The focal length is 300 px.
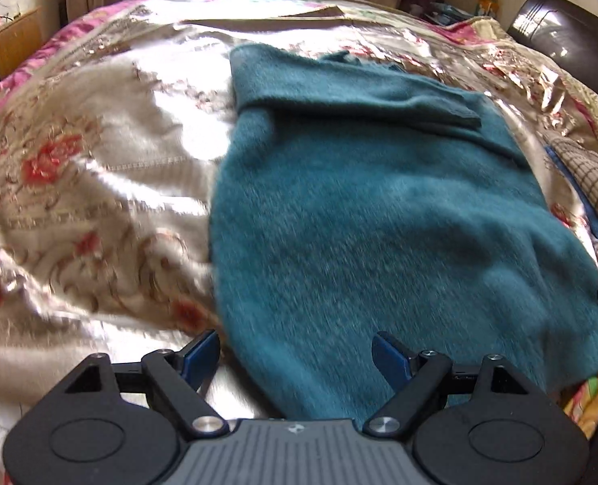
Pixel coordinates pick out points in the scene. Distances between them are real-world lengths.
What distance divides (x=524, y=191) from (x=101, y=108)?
54.7 centimetres

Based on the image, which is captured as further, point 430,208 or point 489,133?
point 489,133

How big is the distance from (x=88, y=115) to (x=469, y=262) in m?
0.43

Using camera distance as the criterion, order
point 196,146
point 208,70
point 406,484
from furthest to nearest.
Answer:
point 208,70, point 196,146, point 406,484

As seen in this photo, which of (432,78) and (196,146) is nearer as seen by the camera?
(196,146)

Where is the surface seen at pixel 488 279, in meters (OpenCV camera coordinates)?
(0.150, 0.026, 0.203)

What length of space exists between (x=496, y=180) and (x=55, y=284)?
18.30 inches

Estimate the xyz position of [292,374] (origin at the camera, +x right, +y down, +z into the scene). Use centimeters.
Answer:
(-0.3, 6.2, 13.2)

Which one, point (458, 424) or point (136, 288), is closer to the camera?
point (458, 424)

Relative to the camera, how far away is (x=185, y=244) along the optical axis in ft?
0.63

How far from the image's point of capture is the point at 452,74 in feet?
1.82

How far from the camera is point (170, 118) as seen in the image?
0.27 meters

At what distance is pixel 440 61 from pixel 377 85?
1.466 ft

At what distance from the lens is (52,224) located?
0.649 feet

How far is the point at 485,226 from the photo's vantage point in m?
0.22

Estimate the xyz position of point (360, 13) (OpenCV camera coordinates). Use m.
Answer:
(0.221, -0.830, 0.834)

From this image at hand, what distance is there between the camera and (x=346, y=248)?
0.21m

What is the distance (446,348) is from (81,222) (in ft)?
0.96

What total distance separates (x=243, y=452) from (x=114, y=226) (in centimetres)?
19.9

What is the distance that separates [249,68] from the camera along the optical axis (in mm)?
305

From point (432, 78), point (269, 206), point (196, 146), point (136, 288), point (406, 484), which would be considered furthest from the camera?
point (432, 78)

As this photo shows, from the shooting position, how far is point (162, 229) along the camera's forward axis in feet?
0.63

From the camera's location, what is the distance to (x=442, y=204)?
0.24 meters
